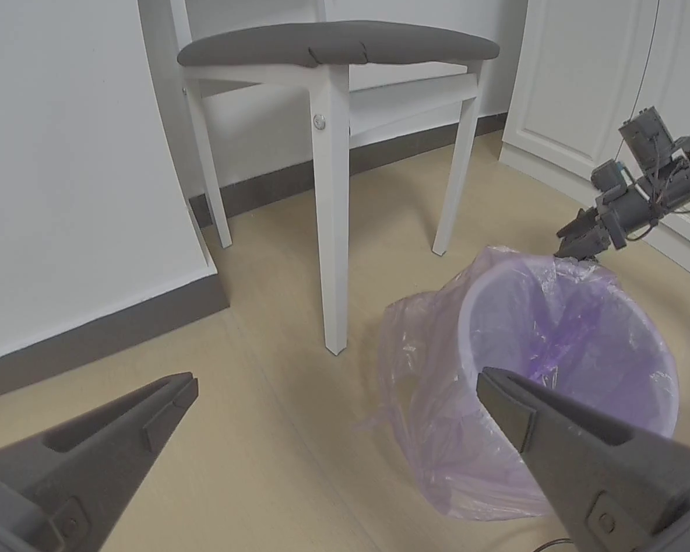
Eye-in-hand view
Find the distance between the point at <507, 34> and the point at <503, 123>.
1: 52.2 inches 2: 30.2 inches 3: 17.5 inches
3: 17.5 inches
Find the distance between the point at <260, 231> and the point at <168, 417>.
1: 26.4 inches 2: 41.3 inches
1: 26.4 inches
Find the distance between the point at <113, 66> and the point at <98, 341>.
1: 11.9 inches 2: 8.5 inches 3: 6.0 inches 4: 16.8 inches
4: 16.8 inches
